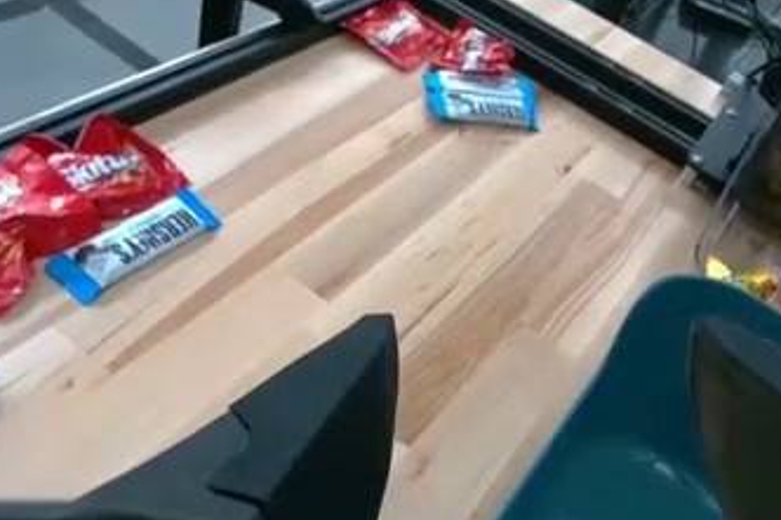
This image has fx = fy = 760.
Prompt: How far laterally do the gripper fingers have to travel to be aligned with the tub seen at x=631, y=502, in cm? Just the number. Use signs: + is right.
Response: 6.8

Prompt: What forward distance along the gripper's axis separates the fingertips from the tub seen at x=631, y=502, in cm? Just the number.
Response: 23.2

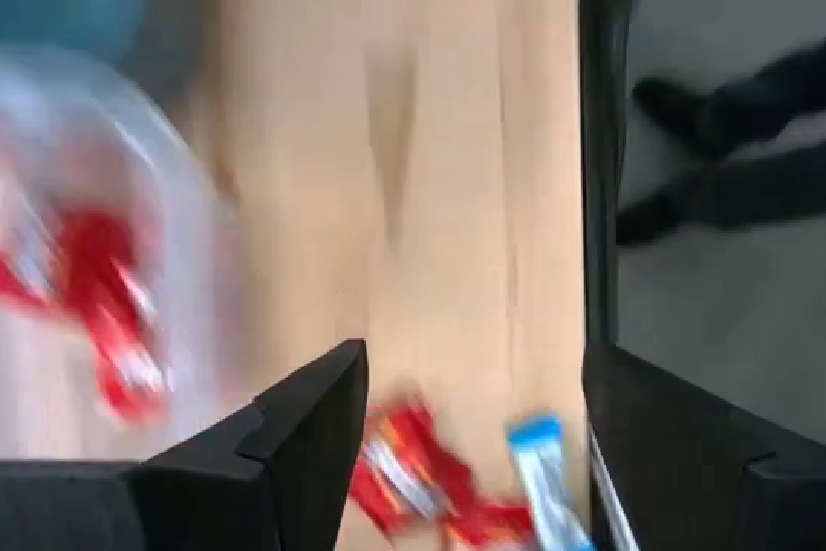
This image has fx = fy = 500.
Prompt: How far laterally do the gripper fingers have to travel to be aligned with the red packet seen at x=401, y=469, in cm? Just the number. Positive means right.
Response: -3.3

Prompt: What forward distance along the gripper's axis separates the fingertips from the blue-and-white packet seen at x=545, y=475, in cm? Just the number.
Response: 16.3

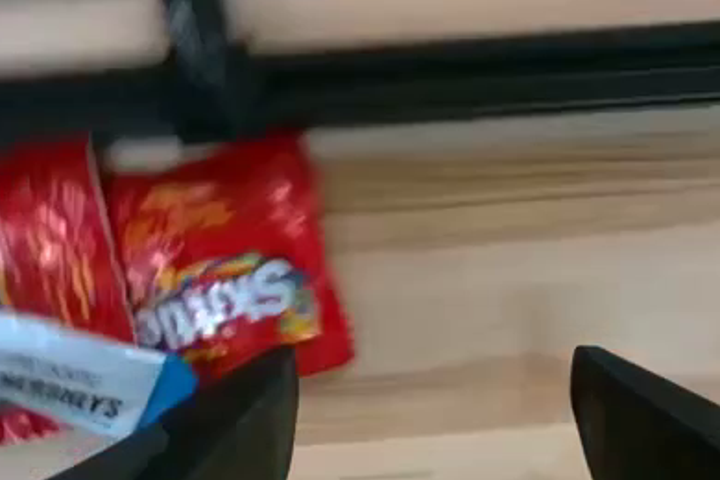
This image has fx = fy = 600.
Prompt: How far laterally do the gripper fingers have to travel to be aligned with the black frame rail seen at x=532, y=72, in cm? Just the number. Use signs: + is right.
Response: 3.1

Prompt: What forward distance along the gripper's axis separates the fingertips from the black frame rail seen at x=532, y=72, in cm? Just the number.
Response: 8.4

